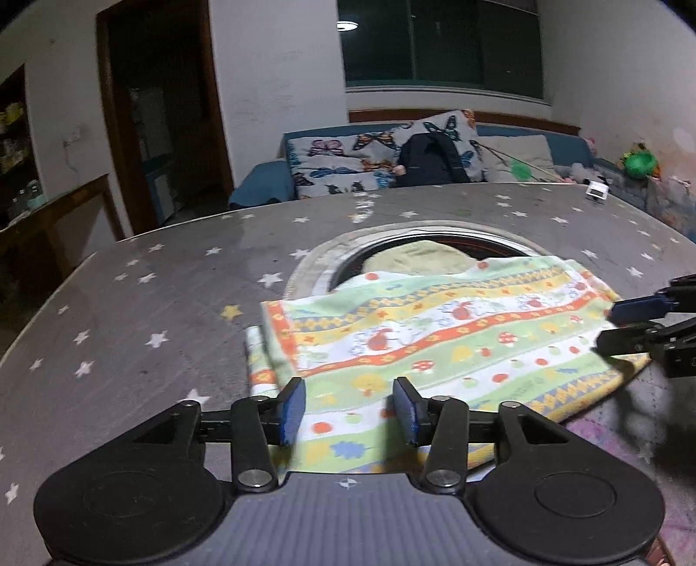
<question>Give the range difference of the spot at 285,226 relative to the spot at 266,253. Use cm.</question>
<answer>Roughly 7 cm.</answer>
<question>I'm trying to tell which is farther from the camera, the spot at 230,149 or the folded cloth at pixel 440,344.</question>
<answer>The farther one is the spot at 230,149.</answer>
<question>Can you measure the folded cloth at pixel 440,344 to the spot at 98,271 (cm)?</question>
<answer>Somewhere around 51 cm.</answer>
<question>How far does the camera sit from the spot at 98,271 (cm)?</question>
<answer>It's roughly 41 cm from the lens.</answer>
